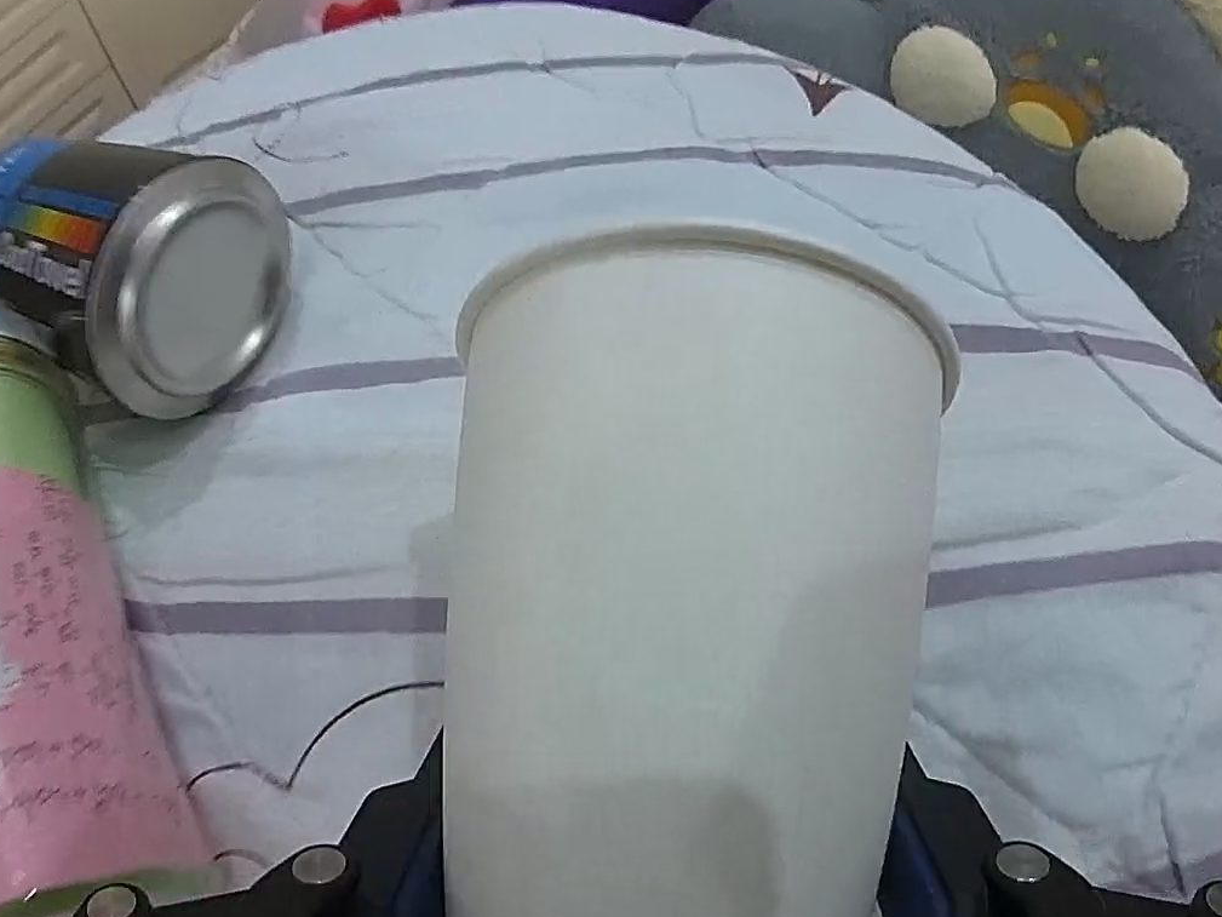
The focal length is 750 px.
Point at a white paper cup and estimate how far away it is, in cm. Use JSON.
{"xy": [704, 422], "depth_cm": 7.7}
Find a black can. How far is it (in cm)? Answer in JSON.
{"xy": [145, 263], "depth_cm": 12.4}
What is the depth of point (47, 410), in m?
0.13
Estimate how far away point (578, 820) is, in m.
0.07
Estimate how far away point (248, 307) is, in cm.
15.7
